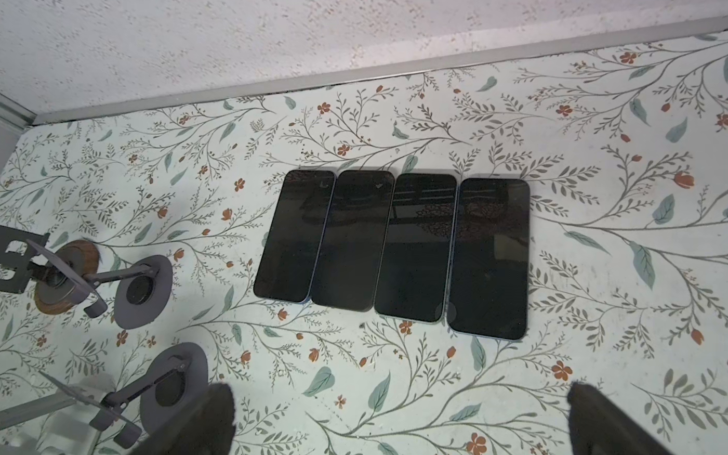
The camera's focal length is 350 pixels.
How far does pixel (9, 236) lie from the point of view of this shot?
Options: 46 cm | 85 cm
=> 46 cm
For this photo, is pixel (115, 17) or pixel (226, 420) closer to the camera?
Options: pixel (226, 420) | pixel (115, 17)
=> pixel (226, 420)
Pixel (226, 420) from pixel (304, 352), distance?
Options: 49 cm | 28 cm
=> 28 cm
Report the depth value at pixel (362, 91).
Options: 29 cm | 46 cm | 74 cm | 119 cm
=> 46 cm
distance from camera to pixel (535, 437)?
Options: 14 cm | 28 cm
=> 28 cm
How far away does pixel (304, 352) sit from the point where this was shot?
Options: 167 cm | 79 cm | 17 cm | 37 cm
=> 37 cm
